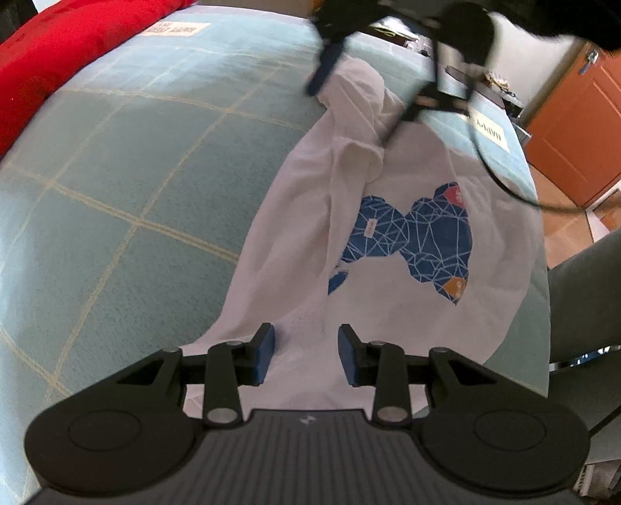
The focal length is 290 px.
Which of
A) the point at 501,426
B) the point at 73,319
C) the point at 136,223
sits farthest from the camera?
the point at 136,223

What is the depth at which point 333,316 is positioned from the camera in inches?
8.01

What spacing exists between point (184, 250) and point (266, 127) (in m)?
0.156

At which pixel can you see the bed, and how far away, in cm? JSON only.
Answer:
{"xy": [136, 175], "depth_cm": 23.3}

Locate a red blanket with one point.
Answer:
(46, 51)

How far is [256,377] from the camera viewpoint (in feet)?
0.354

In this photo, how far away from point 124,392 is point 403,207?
0.823 feet

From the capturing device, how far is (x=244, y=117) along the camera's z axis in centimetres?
28.0

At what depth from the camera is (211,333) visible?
186 mm

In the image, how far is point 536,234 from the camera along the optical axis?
27.3 cm

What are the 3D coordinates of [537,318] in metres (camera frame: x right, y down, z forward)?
(0.259, 0.061, 0.243)

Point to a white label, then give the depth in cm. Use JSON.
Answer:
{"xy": [174, 28], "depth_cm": 39.9}

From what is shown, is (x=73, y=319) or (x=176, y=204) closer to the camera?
(x=73, y=319)

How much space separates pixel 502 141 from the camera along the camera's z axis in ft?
1.353

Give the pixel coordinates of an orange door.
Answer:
(574, 128)

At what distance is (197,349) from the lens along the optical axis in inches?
6.97

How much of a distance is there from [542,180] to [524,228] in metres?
2.316

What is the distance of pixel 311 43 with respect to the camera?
40.0 centimetres

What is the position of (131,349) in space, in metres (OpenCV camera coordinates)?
(-0.123, 0.060, 0.172)

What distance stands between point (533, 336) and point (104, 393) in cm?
34.8

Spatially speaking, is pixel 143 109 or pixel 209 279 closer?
pixel 209 279

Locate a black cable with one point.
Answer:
(501,184)
